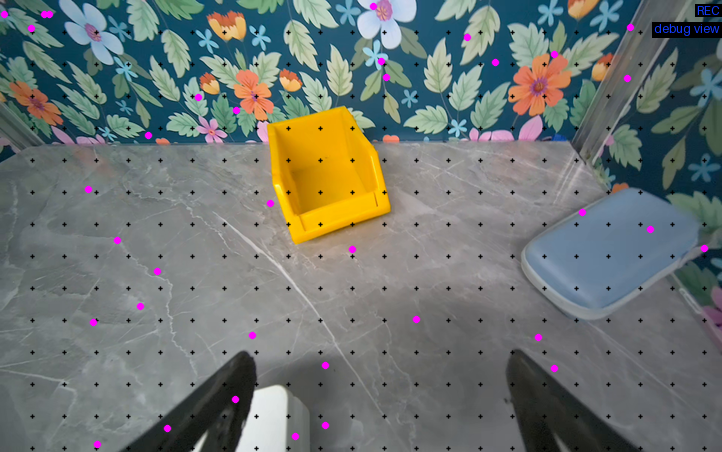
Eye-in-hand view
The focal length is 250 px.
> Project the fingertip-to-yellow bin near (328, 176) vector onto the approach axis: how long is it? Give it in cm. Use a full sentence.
Measured along the approach axis, the fingertips are short of the yellow bin near (328, 176) by 32.1 cm.
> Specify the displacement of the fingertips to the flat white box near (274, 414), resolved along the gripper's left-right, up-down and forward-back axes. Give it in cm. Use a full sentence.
The TCP reaches the flat white box near (274, 414) after a tool-frame translation of 5.9 cm to the left, 8.4 cm down and 2.7 cm forward.
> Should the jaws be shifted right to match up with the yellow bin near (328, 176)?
No.
